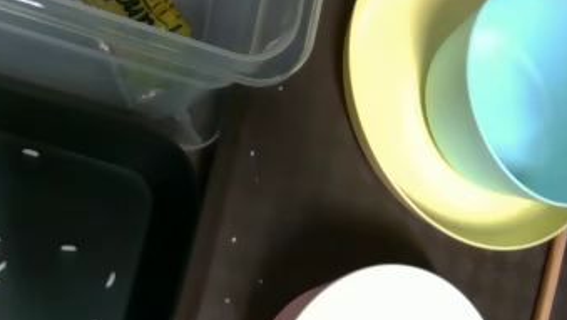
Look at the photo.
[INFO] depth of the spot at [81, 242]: 22.2 cm.
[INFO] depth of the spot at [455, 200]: 30.7 cm.
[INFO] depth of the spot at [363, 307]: 25.5 cm.
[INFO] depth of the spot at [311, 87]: 28.6 cm.
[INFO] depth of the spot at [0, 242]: 20.8 cm.
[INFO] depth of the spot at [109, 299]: 22.4 cm.
